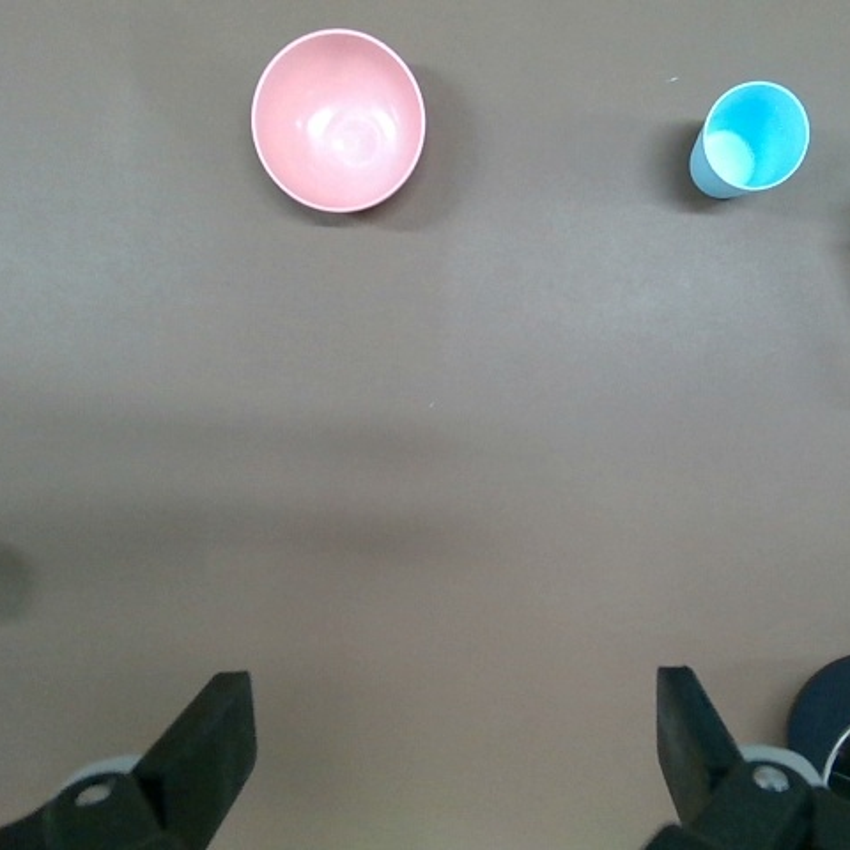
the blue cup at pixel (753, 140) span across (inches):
3.3
